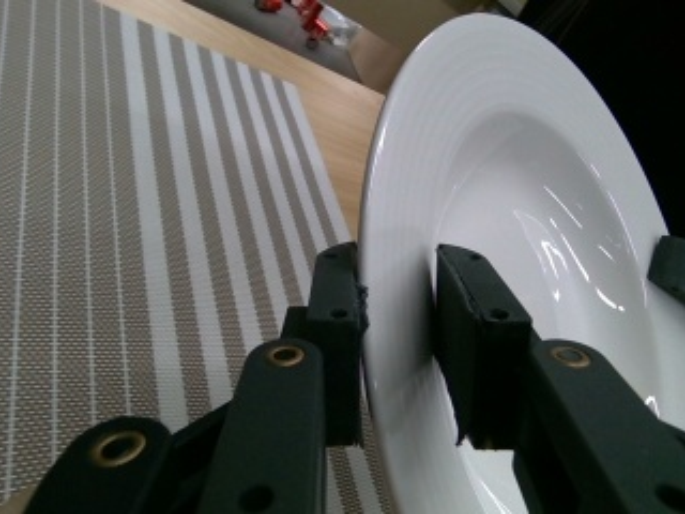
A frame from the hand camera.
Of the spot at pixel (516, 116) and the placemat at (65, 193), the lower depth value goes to the spot at pixel (516, 116).
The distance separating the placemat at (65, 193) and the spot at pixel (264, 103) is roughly 19.2 cm.
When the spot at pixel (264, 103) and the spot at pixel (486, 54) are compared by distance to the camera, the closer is the spot at pixel (486, 54).
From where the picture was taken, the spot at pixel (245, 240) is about 27.8 cm away.
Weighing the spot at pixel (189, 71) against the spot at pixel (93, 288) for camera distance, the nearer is the spot at pixel (93, 288).
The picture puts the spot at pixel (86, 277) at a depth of 20.8 cm.
